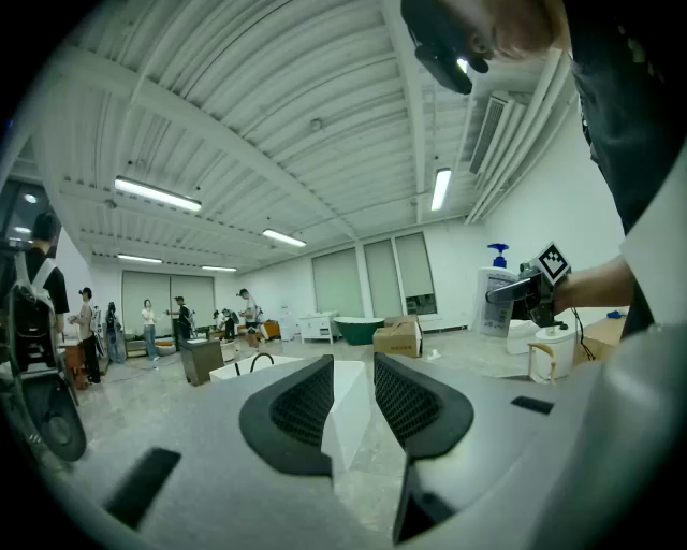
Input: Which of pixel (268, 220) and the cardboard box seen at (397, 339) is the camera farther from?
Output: The more distant is pixel (268, 220).
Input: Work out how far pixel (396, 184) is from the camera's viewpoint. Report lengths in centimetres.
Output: Estimated at 247.0 centimetres.
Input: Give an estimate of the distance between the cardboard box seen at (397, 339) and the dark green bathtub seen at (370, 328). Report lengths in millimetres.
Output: I'd say 1084 millimetres.
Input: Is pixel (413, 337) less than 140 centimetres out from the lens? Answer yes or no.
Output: No
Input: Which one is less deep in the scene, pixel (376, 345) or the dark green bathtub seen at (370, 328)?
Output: Looks like pixel (376, 345).
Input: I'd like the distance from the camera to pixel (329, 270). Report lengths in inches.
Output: I'd estimate 192.3 inches.
